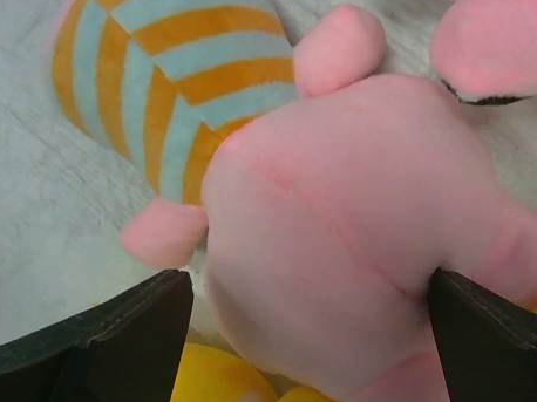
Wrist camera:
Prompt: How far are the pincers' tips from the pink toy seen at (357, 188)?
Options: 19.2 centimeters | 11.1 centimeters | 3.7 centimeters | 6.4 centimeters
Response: 3.7 centimeters

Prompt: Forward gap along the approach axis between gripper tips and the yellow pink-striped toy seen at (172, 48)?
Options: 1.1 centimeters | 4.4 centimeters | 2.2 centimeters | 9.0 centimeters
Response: 4.4 centimeters

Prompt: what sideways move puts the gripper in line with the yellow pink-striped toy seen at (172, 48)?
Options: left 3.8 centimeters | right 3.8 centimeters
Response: left 3.8 centimeters

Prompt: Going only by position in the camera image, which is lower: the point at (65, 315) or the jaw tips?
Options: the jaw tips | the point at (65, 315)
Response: the point at (65, 315)

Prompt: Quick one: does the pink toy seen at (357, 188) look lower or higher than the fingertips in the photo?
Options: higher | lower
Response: higher

